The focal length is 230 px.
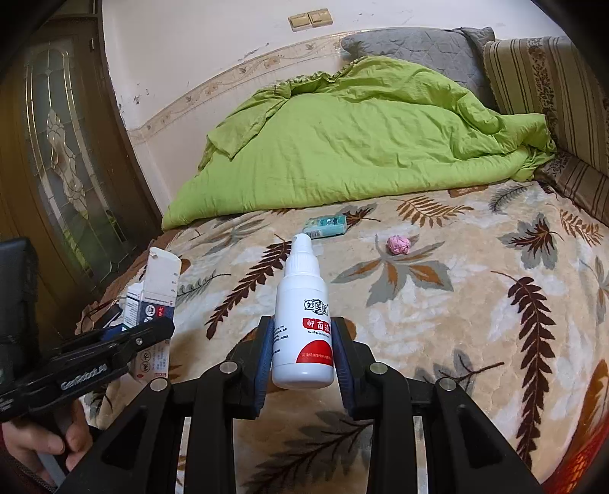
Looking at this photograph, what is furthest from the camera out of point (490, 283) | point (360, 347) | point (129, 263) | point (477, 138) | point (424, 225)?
point (129, 263)

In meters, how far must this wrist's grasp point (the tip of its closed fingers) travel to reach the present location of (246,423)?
0.12

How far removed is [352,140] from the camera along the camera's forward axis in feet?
1.82

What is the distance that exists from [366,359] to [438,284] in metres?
0.21

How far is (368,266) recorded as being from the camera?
1.043 feet

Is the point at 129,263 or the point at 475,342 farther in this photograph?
the point at 129,263

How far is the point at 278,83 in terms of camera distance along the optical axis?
610 mm

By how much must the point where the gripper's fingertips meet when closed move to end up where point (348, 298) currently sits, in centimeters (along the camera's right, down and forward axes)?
(5.8, 0.7, 14.7)

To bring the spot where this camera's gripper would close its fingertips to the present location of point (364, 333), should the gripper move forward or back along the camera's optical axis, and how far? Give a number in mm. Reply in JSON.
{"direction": "forward", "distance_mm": 95}

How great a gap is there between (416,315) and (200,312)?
11.15 inches

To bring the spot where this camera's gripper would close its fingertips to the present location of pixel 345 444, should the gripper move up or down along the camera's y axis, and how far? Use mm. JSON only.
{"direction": "down", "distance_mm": 102}

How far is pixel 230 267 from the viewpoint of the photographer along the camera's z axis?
0.39m

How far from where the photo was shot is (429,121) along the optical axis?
1.663 ft

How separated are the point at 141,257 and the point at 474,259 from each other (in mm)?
840

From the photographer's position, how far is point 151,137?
932 mm

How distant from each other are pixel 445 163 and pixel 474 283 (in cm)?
39.7

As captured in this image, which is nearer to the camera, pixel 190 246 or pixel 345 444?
pixel 345 444

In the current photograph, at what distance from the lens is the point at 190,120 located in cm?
87.5

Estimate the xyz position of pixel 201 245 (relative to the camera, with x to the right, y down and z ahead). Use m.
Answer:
(-0.240, -0.041, 0.532)

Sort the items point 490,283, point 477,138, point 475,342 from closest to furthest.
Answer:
point 475,342, point 490,283, point 477,138

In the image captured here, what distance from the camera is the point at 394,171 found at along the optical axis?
0.50 metres

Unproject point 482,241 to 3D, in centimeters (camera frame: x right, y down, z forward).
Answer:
(27.4, -3.1, 27.4)

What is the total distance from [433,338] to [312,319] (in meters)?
0.15

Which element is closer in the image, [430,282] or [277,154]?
[430,282]

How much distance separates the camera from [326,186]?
53.4 cm

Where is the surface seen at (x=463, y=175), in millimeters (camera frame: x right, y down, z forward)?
(388, -207, 426)

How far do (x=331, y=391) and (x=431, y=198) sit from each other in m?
0.44
